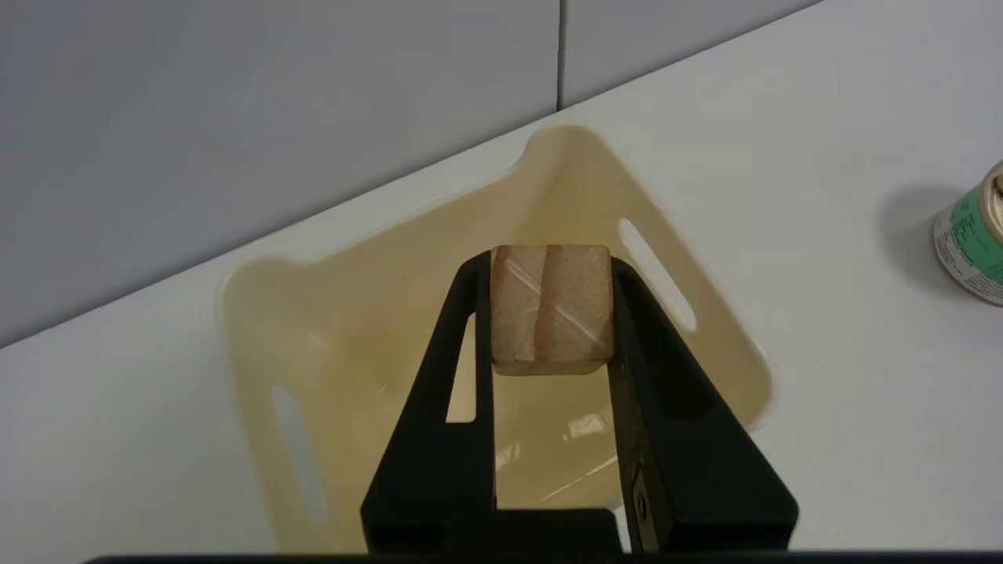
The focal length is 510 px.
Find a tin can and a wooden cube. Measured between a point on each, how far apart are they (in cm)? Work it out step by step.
Tin can: at (969, 222), depth ≈ 23.0 cm
Wooden cube: at (552, 280), depth ≈ 11.3 cm
Difference across the image ≈ 20.6 cm
Depth difference = 23.0 - 11.3 = 11.7 cm
Distance = √(difference across the image² + depth difference²) = √(20.6² + 11.7²) = 23.7 cm
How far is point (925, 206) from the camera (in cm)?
27.1
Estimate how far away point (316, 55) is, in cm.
21.5
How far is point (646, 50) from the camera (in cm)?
30.7
